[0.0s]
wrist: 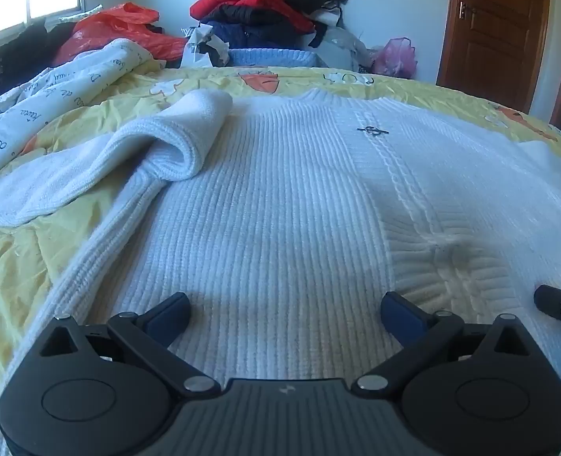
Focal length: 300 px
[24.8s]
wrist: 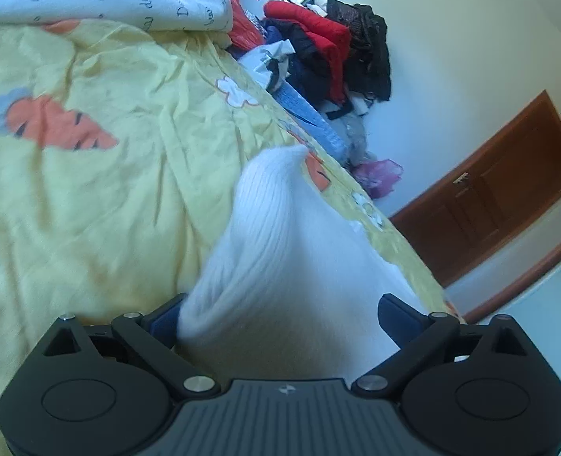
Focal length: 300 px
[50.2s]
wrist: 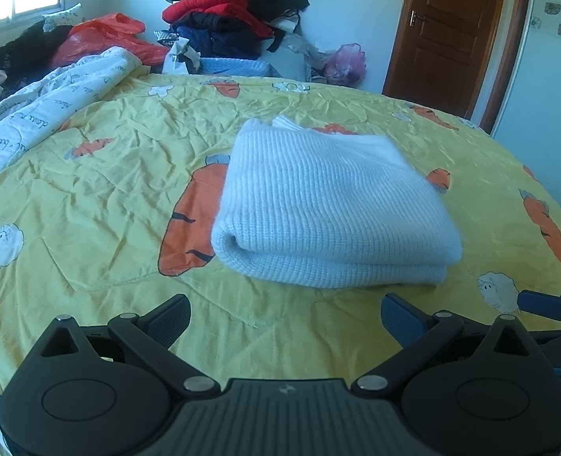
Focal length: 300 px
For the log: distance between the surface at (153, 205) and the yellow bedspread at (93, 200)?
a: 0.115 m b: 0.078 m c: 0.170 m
b
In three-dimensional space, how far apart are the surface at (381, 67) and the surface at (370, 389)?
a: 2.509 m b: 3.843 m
a
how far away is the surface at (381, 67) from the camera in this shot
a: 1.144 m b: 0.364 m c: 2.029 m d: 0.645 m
c
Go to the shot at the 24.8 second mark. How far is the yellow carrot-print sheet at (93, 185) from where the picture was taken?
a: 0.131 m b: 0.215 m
a
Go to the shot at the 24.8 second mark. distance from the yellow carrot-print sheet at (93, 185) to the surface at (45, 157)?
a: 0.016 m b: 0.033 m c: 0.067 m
b
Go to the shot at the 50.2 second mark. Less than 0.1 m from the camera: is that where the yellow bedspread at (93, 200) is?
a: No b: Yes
a
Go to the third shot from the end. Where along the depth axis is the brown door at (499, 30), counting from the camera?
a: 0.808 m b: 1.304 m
b
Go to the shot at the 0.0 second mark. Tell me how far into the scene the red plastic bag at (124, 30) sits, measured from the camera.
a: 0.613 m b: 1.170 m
a
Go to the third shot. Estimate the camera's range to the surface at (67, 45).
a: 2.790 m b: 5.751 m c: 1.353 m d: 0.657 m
d
